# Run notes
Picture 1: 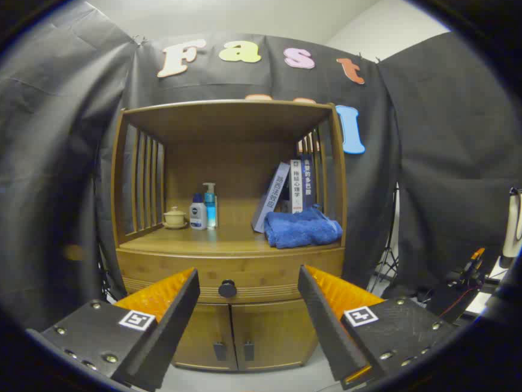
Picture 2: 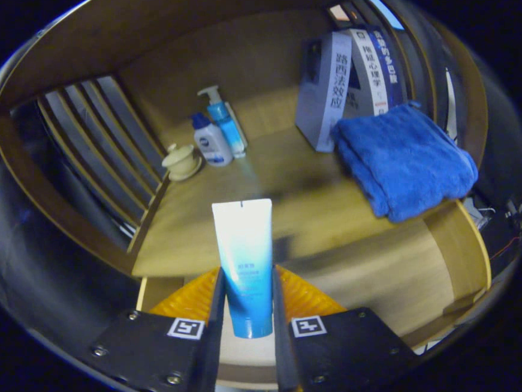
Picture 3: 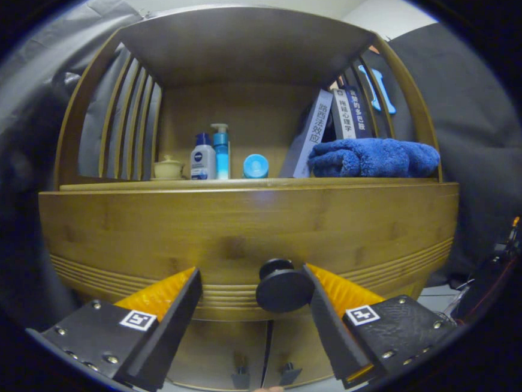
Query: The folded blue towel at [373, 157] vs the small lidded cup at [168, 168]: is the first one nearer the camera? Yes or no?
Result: Yes.
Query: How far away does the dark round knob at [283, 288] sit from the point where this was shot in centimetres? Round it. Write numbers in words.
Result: Twelve centimetres.
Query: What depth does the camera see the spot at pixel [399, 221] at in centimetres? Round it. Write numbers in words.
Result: Seventeen centimetres.
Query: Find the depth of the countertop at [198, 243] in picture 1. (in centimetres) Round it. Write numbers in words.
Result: Forty-seven centimetres.
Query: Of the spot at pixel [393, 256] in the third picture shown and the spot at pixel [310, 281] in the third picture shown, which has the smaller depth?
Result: The spot at pixel [310, 281] in the third picture shown.
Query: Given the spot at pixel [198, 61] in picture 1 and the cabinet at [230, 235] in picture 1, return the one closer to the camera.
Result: The cabinet at [230, 235] in picture 1.
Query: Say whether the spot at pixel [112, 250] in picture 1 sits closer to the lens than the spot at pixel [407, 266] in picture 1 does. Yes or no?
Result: Yes.
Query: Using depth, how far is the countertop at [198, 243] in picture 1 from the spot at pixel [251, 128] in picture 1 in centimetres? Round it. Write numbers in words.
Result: Forty-three centimetres.
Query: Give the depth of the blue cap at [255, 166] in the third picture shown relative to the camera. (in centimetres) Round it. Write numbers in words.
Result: Twenty-three centimetres.
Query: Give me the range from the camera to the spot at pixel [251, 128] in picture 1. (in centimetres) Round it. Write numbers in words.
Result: Fifty-nine centimetres.
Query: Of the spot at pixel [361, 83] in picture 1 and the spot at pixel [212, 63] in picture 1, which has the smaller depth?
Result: The spot at pixel [212, 63] in picture 1.
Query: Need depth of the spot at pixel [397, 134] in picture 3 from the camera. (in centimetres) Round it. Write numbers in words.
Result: Sixty-nine centimetres.
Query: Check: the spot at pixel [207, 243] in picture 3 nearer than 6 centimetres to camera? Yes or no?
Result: No.
